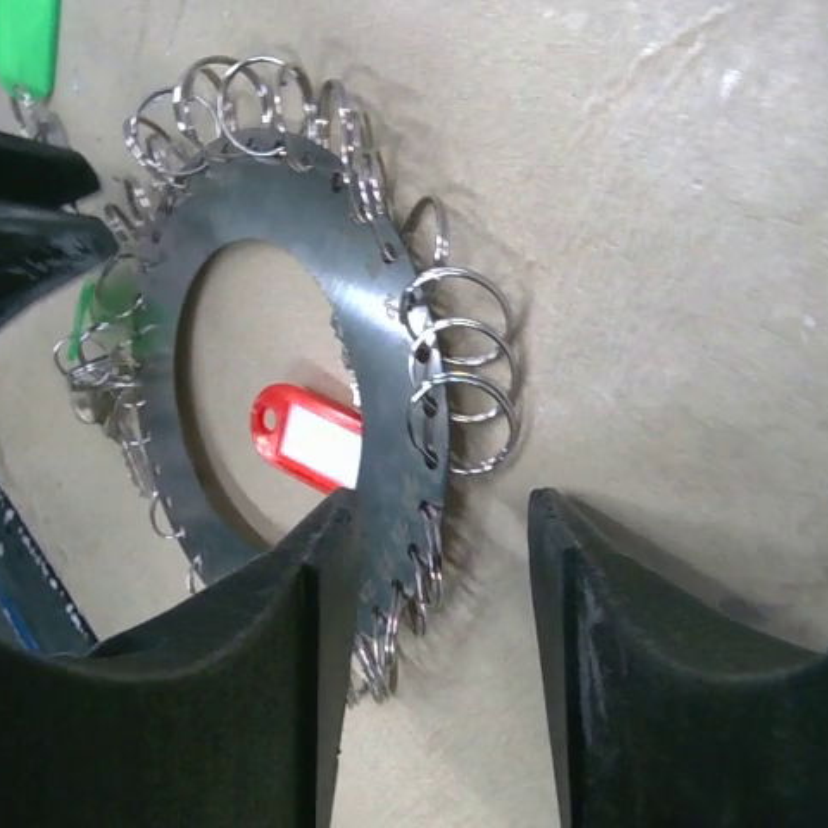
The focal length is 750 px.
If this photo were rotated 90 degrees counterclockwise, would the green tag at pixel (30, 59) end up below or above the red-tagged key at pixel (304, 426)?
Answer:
below
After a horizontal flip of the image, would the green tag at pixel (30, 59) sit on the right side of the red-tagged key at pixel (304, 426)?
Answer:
yes
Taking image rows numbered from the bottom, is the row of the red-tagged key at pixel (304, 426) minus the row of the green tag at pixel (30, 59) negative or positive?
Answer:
negative
